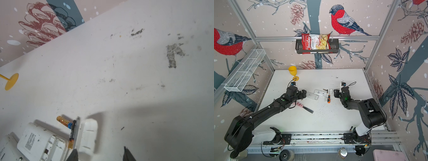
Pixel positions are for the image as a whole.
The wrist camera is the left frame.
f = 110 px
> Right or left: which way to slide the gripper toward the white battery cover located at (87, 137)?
left
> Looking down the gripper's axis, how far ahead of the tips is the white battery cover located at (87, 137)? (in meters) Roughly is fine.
0.06
